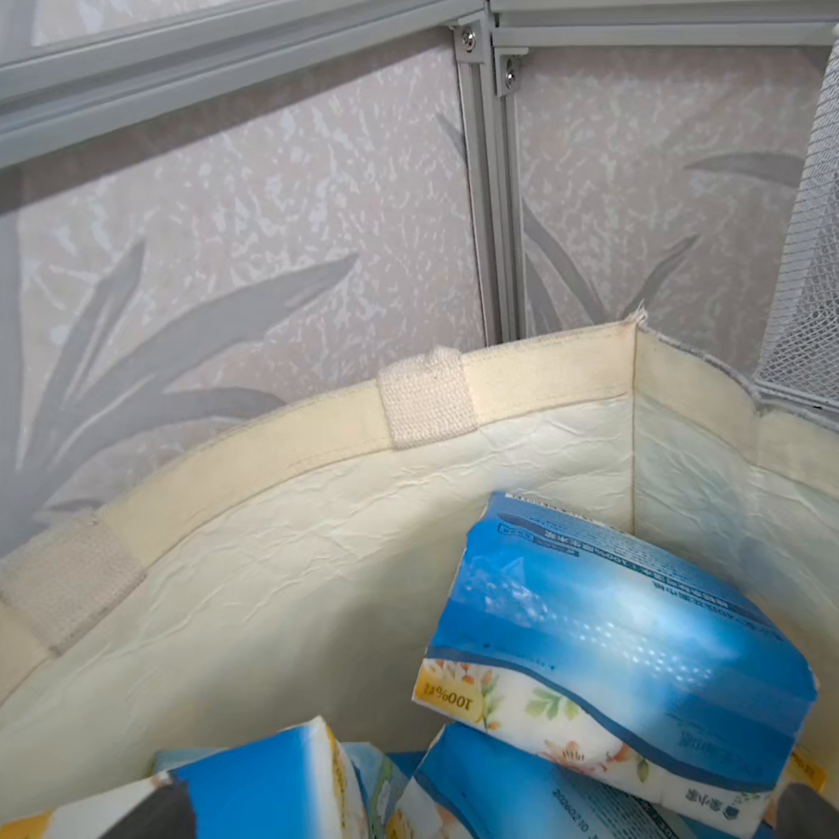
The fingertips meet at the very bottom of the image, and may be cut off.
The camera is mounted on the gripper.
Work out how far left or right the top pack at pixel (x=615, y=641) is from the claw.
right by 4.4 cm
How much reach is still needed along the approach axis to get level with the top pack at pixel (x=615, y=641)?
roughly 9.5 cm
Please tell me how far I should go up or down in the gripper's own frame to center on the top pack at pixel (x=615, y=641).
down by 4.6 cm
